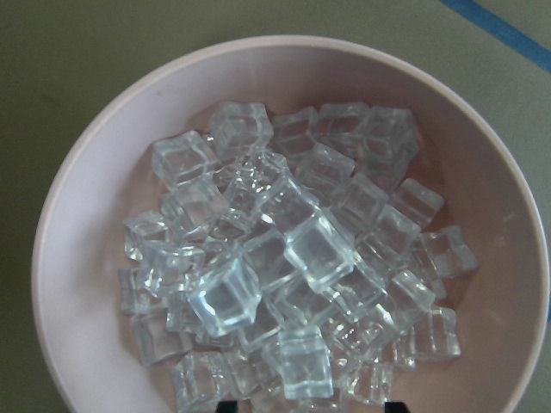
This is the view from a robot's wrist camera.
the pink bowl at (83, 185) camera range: 16 cm.
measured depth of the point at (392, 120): 18 cm.
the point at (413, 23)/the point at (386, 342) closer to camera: The point at (386, 342).
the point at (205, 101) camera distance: 18 cm.
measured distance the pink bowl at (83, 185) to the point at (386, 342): 16 cm.
